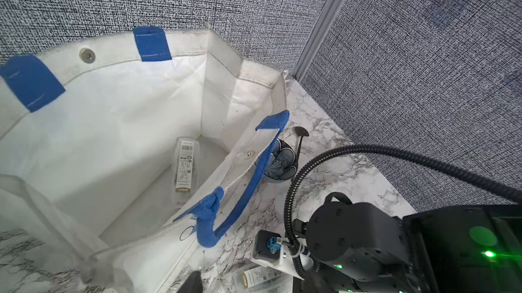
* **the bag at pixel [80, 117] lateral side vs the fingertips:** Left
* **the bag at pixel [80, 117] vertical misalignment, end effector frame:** Up by 0.037 metres
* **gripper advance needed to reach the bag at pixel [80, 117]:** 0.164 metres
